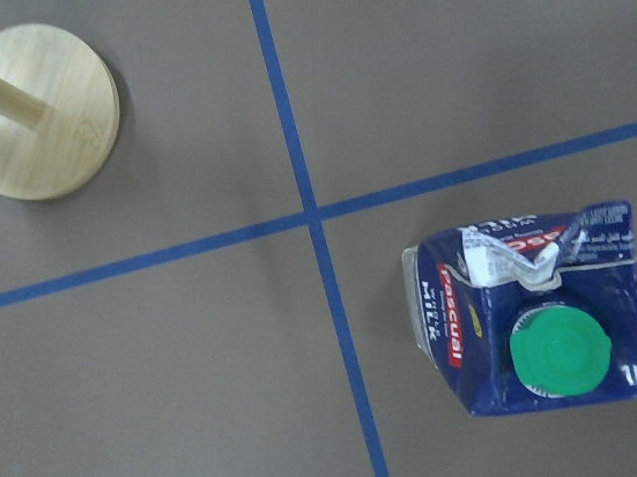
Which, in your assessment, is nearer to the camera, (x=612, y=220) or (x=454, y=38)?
(x=612, y=220)

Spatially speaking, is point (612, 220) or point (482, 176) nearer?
point (612, 220)

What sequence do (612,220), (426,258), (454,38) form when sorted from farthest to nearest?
(454,38) > (426,258) > (612,220)

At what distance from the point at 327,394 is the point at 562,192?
0.22m

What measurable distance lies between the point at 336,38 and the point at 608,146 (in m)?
0.21

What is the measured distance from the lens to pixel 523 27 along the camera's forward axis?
39.0cm

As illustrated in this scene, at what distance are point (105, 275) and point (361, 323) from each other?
193 mm

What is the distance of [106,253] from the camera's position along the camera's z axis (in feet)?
1.33

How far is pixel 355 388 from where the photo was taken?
386mm

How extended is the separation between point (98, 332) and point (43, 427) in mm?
83

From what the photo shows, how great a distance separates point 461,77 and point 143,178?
246 mm

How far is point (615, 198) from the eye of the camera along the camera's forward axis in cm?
37.8

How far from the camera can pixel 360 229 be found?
0.39 m

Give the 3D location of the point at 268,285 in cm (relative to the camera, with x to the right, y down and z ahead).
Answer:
(-3.6, 3.5, 39.5)

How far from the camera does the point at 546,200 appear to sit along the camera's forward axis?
0.38m

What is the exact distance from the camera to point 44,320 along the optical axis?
1.339ft

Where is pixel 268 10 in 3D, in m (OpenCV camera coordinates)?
(-0.037, -0.170, 0.407)

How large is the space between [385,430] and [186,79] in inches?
11.71

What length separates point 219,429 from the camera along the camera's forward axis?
393 mm

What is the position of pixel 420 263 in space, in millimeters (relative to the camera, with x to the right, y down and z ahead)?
(53, 13, 279)

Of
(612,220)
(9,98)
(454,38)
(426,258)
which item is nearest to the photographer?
(612,220)

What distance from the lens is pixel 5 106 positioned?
0.37m

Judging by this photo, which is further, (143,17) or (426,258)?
(143,17)
